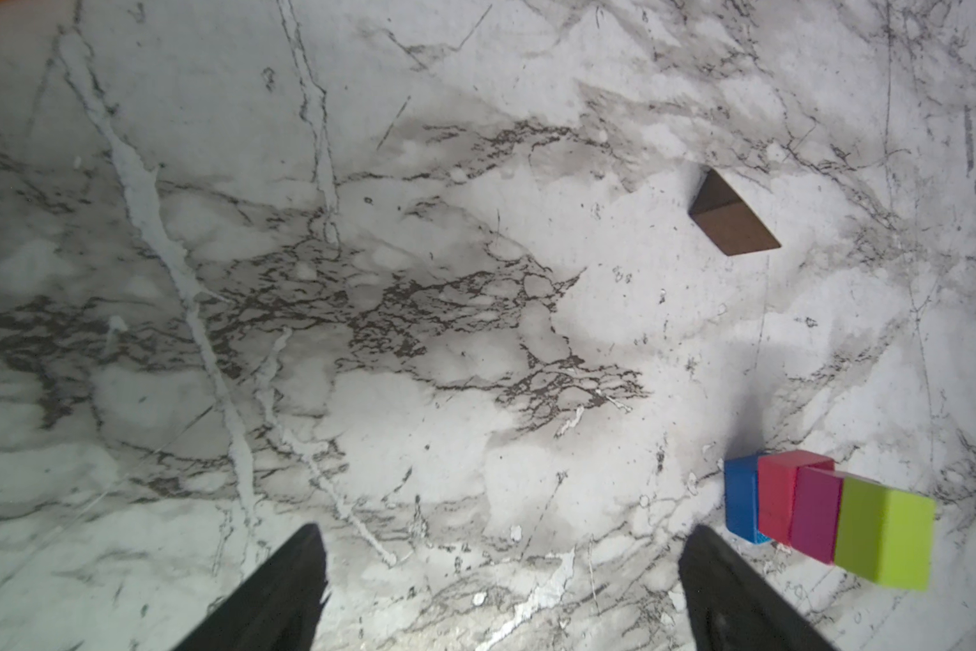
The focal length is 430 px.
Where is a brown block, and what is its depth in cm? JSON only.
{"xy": [721, 213], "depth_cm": 18.2}
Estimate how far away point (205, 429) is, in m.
0.123
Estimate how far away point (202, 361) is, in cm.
12.3
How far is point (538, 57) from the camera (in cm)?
16.8
